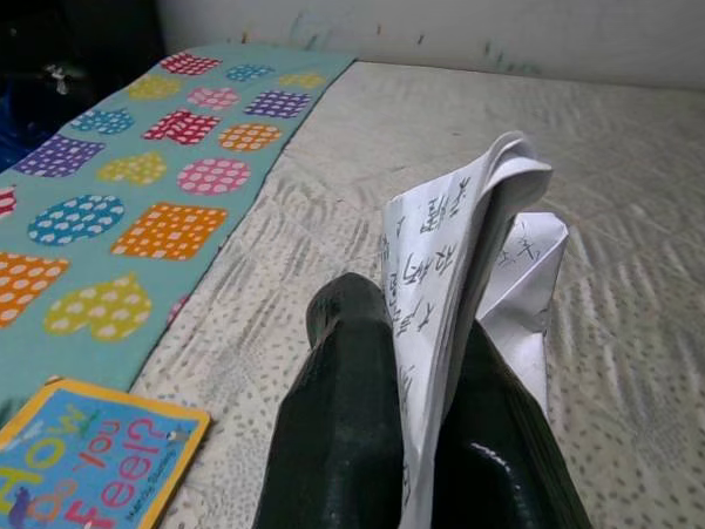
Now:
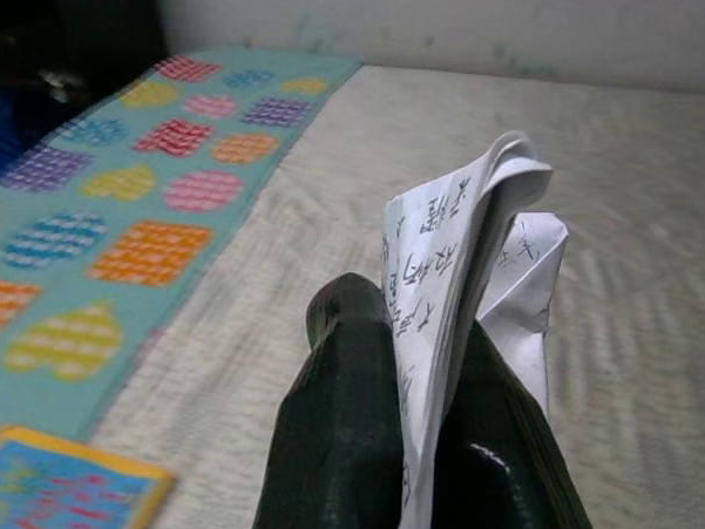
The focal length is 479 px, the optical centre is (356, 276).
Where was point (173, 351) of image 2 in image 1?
[199, 315]
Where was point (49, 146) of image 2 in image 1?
[58, 133]
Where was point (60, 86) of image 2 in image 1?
[60, 77]
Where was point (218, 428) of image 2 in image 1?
[249, 379]
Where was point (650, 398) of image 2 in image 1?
[631, 348]
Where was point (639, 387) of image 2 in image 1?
[622, 340]
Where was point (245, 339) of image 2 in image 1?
[266, 304]
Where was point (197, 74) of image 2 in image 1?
[198, 68]
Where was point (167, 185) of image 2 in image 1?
[178, 170]
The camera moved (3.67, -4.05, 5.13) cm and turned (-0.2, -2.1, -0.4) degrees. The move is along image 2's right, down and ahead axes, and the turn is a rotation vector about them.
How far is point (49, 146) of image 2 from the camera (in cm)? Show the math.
In image 1: (58, 133)
Lens distortion: small
Corrected for the turn = (58, 133) rotated by (0.2, 2.1, 0.4) degrees = (83, 132)
Disparity in x = 83 − 49 = 34 px
Pixels from centre = 83 − 356 = -273 px
Depth = (focal length × move right − pixels from centre × move ahead) ÷ disparity = (479 × 3.67 − (-273) × 5.13) ÷ 34 = (1757.93 − (-1400.49)) ÷ 34 = 3158.42 ÷ 34 = 92.9 cm
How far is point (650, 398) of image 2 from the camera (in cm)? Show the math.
In image 1: (631, 348)
Lens distortion: small
Corrected for the turn = (631, 348) rotated by (0.2, 2.1, 0.4) degrees = (654, 350)
Disparity in y = 350 − 398 = -48 px
Pixels from centre = 350 − 276 = 74 px
Depth = (focal length × move down − pixels from centre × move ahead) ÷ disparity = (479 × (-4.05) − 74 × 5.13) ÷ (-48) = (-1939.95 − 379.62) ÷ (-48) = -2319.57 ÷ (-48) = 48.3 cm
